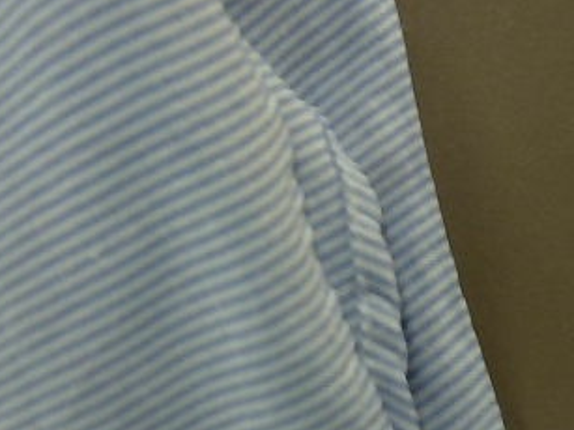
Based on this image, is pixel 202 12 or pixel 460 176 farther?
pixel 460 176

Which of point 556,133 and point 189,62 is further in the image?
point 556,133

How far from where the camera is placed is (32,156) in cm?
13.7

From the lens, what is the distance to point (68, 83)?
5.22 inches

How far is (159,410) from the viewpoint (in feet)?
0.47

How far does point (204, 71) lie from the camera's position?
130 millimetres

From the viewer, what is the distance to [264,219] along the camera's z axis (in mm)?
134

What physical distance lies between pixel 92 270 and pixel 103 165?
0.02 meters

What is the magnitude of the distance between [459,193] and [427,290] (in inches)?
0.74

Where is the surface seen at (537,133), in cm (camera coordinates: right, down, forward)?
(4.5, -1.4, 15.0)

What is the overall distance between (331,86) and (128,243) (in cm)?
4.3

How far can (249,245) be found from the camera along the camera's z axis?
13.5 cm

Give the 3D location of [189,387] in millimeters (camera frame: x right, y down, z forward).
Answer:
(-15, 27, 141)

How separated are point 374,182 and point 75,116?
4.9 cm

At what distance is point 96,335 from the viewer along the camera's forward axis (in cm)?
14.1

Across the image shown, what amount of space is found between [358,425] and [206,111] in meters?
0.05

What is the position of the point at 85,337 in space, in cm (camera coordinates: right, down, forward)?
(-3.1, 1.9, 14.1)

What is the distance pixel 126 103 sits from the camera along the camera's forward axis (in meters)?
0.13

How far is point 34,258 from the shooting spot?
141mm

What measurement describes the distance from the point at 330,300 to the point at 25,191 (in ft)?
0.16
